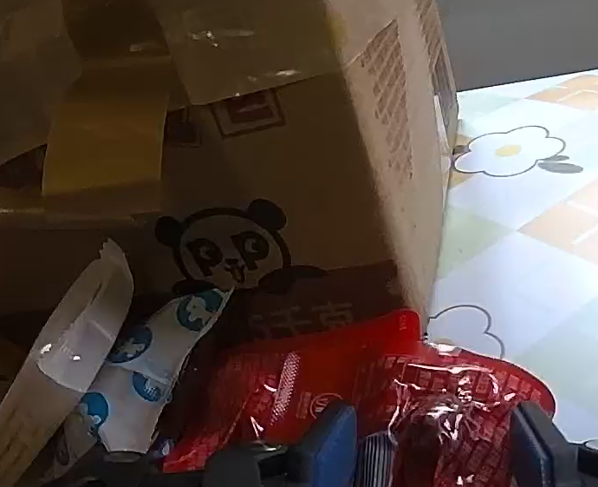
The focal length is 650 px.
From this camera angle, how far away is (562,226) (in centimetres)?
24.2

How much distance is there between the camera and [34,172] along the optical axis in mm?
208

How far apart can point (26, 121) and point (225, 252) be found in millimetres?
80

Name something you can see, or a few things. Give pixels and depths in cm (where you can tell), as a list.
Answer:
- clear cracker packet [54, 382]
- white-and-blue packet [149, 373]: 18.4 cm
- red snack packet [435, 399]: 13.4 cm

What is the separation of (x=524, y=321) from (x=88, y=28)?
0.17 meters

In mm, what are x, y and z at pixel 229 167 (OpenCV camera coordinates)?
(-21, -22, 191)

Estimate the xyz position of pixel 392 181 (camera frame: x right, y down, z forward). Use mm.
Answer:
(28, -19, 193)

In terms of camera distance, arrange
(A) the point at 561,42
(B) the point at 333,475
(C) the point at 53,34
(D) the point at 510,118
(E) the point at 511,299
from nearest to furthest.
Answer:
(B) the point at 333,475 → (C) the point at 53,34 → (E) the point at 511,299 → (D) the point at 510,118 → (A) the point at 561,42

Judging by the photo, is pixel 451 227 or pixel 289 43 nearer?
pixel 289 43

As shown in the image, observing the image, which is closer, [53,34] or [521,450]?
[521,450]

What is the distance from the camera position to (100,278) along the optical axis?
199 millimetres

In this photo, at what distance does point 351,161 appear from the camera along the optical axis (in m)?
0.18

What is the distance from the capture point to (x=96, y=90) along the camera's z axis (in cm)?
17.0

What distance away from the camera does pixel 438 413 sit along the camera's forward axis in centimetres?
13.0

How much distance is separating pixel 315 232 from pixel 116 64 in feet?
0.26

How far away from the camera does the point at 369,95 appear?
183mm

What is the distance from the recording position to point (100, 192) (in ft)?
0.49

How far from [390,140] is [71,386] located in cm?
12.0
